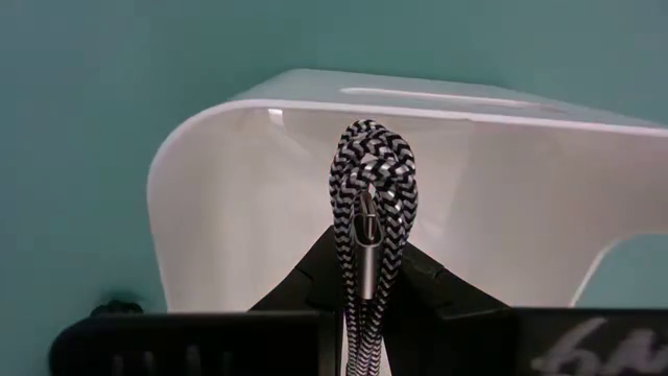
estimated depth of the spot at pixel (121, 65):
133 millimetres.
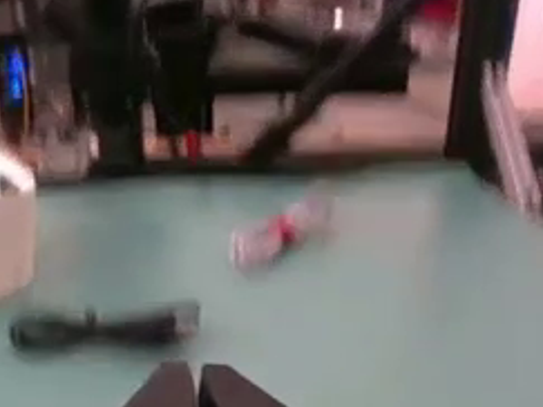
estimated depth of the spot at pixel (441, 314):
560 millimetres.
